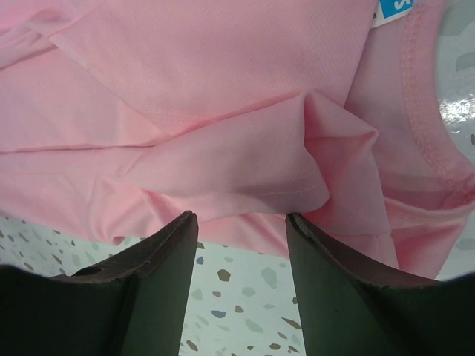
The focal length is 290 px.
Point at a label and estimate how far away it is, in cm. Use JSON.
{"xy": [393, 12], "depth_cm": 11.6}
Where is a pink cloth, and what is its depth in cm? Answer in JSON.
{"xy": [245, 113], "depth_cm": 15.3}
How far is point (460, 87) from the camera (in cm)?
12.0
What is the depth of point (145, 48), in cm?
16.2
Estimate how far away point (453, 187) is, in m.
0.139
